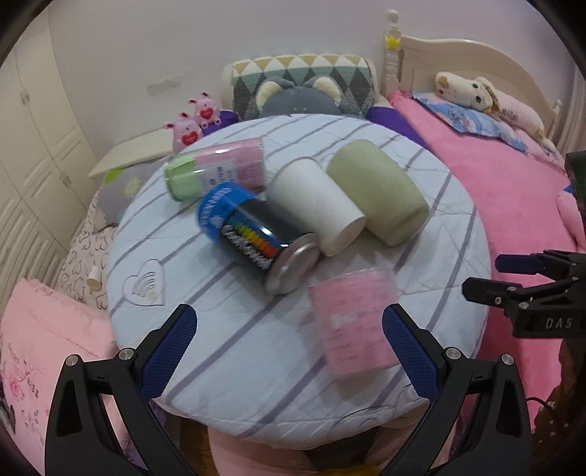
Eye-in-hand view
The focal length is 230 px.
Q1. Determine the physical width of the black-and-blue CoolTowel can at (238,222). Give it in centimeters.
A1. 5.1 cm.

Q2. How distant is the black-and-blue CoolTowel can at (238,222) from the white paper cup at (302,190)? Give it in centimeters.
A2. 6.5 cm.

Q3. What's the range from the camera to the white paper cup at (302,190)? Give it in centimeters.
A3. 20.3 cm.

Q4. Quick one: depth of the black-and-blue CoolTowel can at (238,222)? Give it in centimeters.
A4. 18.2 cm.

